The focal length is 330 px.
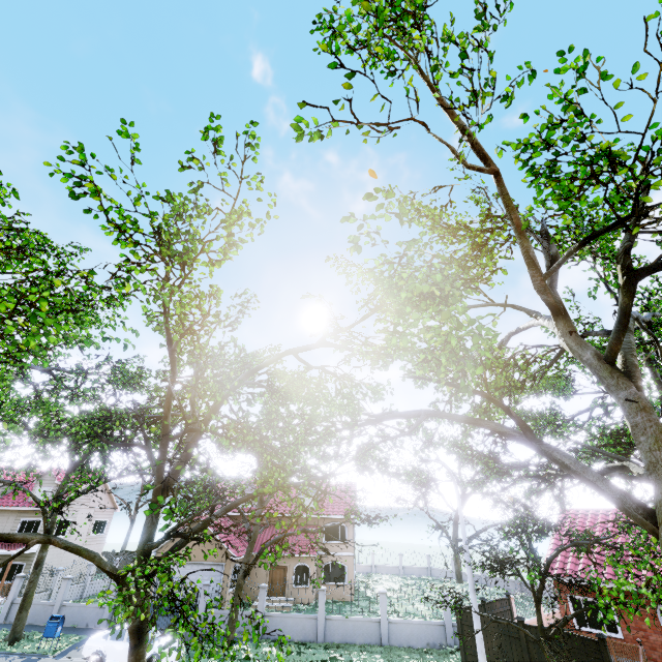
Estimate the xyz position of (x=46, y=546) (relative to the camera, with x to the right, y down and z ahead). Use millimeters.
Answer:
(-17246, 13052, 20031)

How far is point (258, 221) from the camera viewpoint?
6.78 metres

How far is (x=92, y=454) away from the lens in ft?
36.4

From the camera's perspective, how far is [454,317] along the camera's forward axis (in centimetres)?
391

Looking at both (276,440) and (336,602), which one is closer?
(276,440)

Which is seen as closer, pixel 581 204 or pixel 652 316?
pixel 581 204

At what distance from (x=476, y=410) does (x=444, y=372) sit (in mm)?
3934

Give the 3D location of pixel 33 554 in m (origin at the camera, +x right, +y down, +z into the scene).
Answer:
(-23.67, 17.82, 26.34)

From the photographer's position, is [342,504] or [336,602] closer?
[336,602]

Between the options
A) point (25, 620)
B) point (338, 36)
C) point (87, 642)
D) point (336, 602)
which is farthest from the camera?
point (336, 602)

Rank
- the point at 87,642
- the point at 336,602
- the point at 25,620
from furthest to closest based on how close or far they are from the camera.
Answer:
the point at 336,602
the point at 25,620
the point at 87,642

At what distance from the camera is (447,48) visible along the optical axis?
6.73 m

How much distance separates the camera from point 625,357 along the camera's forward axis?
5785mm

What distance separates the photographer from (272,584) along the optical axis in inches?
1075

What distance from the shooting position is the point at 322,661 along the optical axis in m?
16.9

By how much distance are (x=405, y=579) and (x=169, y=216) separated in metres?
47.2

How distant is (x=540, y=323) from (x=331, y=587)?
99.8 feet

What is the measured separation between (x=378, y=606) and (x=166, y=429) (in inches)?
1007

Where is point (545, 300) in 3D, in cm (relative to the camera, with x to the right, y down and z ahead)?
(447, -64, 689)

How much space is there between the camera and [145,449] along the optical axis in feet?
36.7

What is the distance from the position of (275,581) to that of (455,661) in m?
15.9

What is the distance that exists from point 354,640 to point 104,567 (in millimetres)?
17299

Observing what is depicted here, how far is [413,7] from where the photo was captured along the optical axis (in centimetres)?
667
